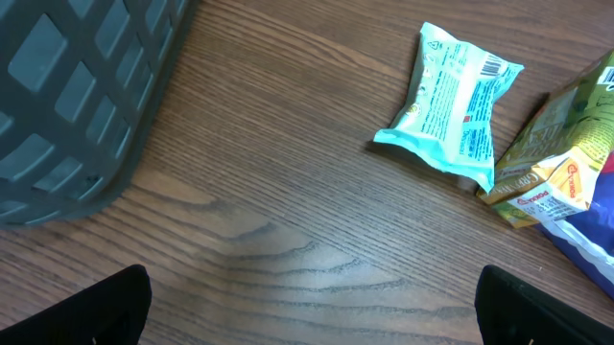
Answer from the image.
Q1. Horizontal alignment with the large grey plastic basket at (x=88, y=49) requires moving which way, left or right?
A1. The large grey plastic basket at (x=88, y=49)? left.

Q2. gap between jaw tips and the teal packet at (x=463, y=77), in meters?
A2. Around 0.211 m, I'd say.

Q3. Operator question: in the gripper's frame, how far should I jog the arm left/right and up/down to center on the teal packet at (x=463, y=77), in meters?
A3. It's 0.118 m right and 0.035 m up.

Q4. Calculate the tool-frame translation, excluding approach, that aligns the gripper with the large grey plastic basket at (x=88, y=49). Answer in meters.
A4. You'd move 0.085 m left and 0.063 m up.

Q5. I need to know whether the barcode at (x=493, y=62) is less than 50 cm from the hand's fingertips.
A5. Yes

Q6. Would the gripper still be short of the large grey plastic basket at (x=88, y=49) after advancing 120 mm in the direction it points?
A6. No

